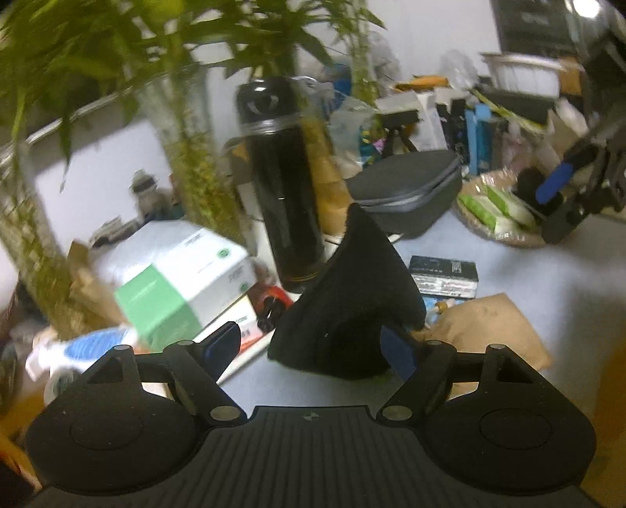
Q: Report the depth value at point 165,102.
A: 28.7 cm
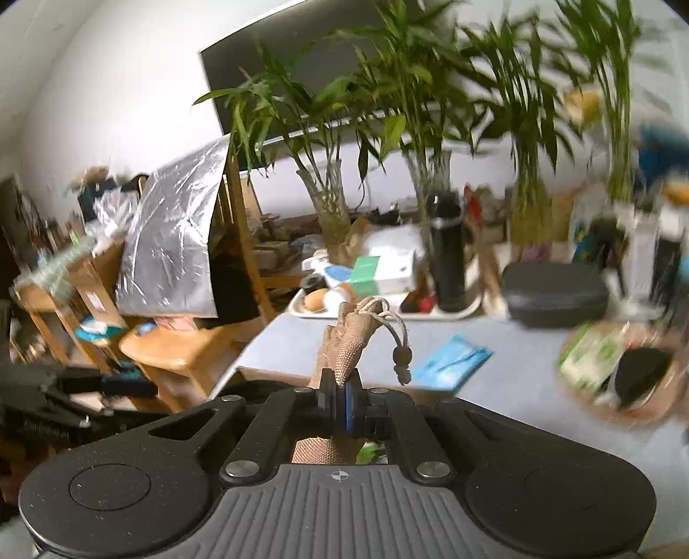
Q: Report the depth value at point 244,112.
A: 61.5 cm
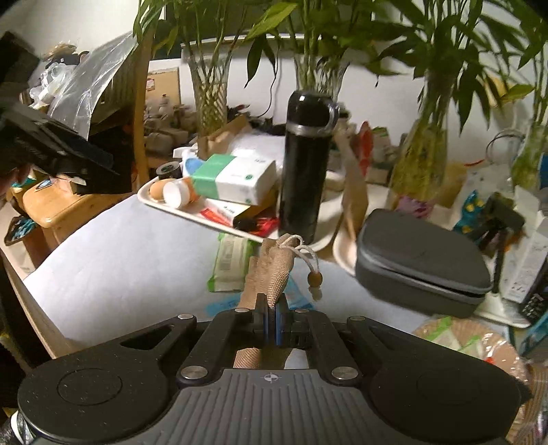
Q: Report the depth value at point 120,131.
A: 66.9 cm
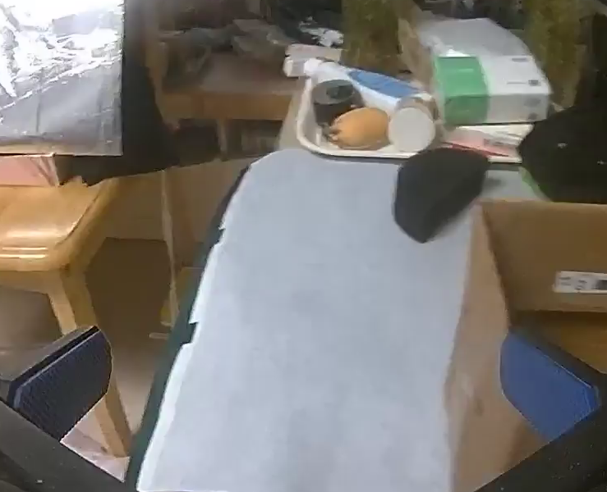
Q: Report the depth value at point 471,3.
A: 107.1 cm
